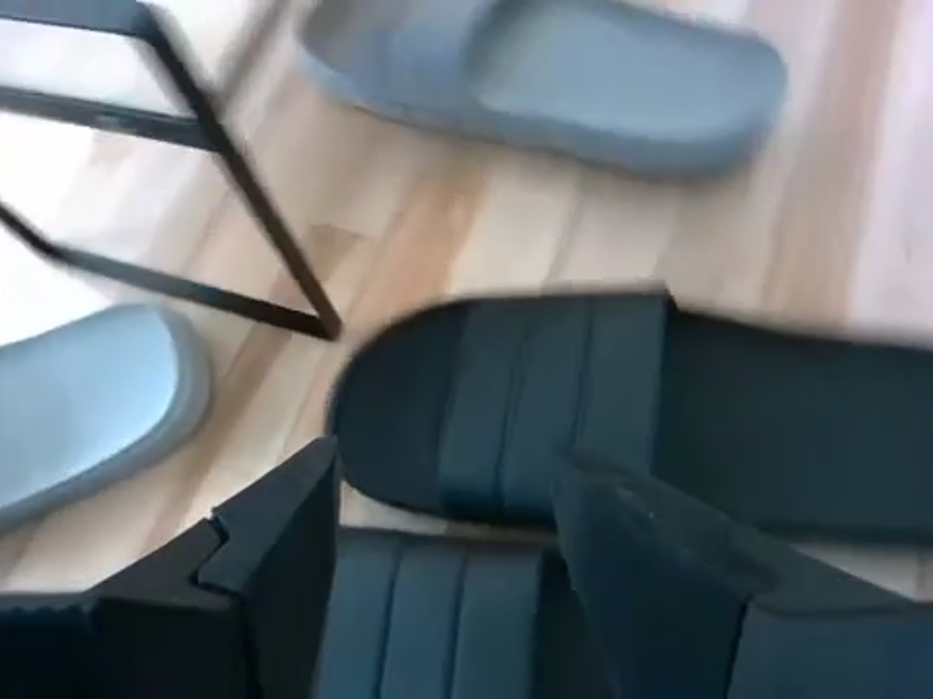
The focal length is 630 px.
Q: Is the black slide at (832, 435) neither right of the centre nor in the exact middle of the photo?
[a] yes
[b] no
A: [b] no
Q: Is the statement 'the black slide is to the left of the gripper, as the camera sees it' true or false?
[a] false
[b] true
A: [a] false
